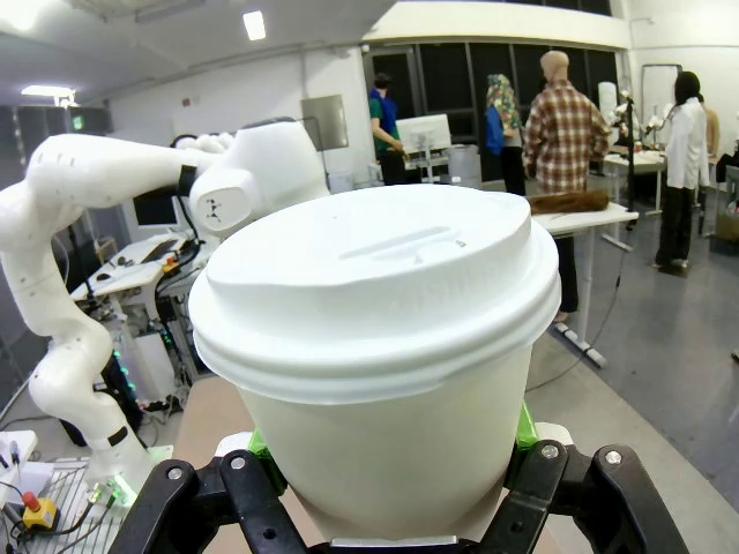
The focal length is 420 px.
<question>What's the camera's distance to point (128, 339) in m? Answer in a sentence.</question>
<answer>It's 2.14 m away.</answer>
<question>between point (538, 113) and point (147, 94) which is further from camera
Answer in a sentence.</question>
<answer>That's point (147, 94).</answer>
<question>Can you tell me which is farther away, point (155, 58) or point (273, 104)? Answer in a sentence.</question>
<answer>I think point (273, 104).</answer>
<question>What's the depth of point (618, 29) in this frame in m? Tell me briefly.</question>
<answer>Roughly 5.33 m from the viewpoint.</answer>
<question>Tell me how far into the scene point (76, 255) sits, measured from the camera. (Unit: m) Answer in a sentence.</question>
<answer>That's 2.05 m.</answer>
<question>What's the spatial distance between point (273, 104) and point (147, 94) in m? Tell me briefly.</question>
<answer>approx 1.97 m</answer>
